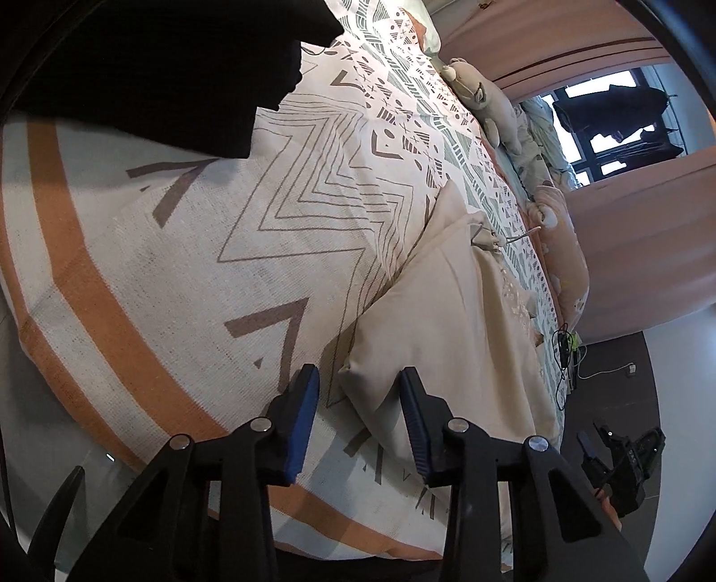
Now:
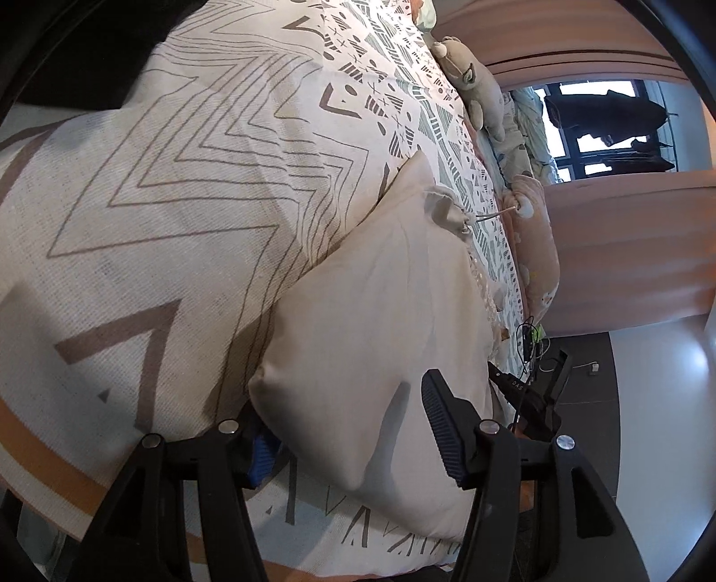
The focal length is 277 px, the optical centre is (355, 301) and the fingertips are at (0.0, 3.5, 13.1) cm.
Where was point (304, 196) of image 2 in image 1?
[377, 226]
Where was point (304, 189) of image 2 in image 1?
[376, 221]
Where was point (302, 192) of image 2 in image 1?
[375, 223]
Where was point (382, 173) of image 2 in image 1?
[425, 203]
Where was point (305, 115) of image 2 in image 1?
[368, 164]
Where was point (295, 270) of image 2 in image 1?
[377, 280]
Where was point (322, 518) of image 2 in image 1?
[400, 484]
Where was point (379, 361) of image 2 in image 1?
[435, 362]
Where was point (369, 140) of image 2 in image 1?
[411, 177]
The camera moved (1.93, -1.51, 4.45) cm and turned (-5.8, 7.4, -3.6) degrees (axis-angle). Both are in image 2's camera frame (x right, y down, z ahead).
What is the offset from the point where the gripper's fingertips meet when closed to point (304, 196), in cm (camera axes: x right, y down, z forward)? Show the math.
In image 1: (377, 226)
Lens distortion: too large to triangulate
Depth ≈ 12.0 cm
Right of the camera ≈ -2.3 cm
Down from the camera ≈ -4.9 cm
From the fingertips = (right, down, depth) - fingertips = (-2.3, -4.9, 12.0) - (0.0, 3.5, 13.1) = (-2.3, -8.4, -1.1) cm
Between the fingers? no
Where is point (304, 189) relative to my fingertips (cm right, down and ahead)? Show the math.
In image 1: (376, 221)
Lens distortion: too large to triangulate
Depth ≈ 11.9 cm
Right of the camera ≈ -2.4 cm
Down from the camera ≈ -5.2 cm
From the fingertips = (right, down, depth) - fingertips = (-2.4, -5.2, 11.9) - (0.0, 3.5, 13.1) = (-2.4, -8.7, -1.2) cm
Between the fingers? no
